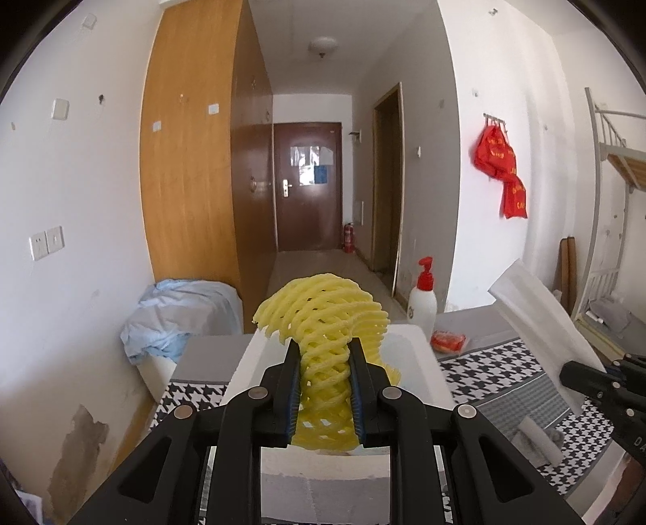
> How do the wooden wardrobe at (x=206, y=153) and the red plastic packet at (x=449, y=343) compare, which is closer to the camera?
red plastic packet
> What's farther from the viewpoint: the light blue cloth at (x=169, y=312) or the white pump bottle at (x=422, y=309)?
light blue cloth
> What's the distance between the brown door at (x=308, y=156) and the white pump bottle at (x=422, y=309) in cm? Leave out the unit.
358.2
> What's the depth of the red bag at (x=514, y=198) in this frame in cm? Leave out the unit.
116.2
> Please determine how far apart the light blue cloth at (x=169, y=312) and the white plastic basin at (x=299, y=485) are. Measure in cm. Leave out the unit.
119.6
